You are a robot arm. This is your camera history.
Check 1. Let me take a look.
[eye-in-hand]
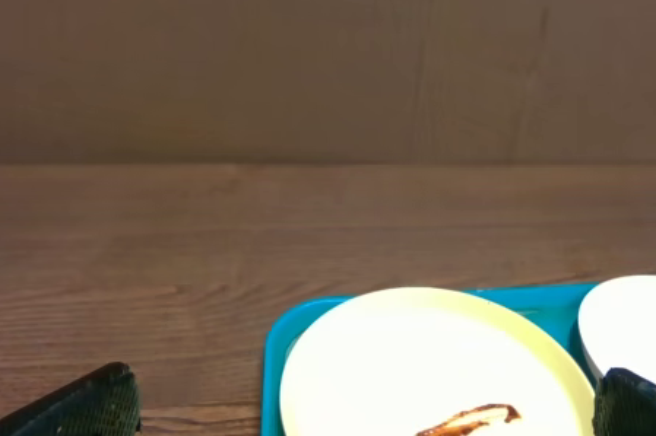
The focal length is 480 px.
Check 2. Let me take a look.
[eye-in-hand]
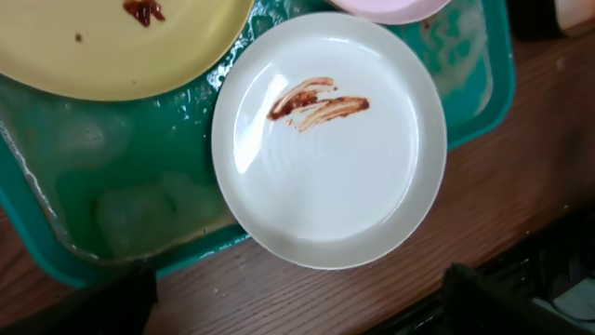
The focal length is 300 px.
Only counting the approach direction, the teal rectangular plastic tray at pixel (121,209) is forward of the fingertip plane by 9.8 cm.
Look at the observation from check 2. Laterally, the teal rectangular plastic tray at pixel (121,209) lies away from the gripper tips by 11.9 cm left.
